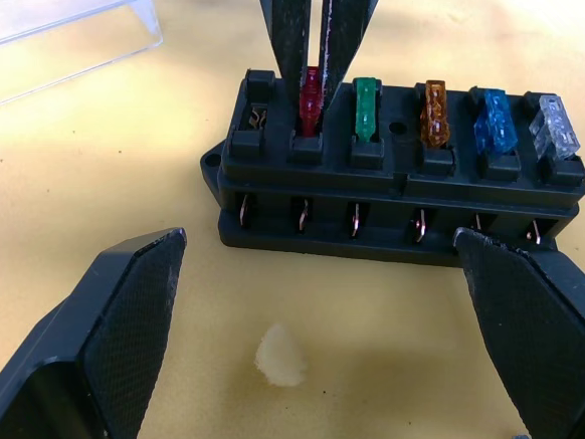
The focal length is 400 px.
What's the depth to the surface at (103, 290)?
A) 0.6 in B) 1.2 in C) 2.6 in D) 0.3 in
C
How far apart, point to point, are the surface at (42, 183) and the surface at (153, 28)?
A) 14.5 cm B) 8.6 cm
B
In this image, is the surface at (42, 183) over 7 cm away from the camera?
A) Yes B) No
A
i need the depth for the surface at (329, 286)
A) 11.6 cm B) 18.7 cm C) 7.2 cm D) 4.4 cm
A
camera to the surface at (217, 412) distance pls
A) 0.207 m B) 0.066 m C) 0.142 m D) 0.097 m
D
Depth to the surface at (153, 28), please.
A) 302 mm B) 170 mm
B
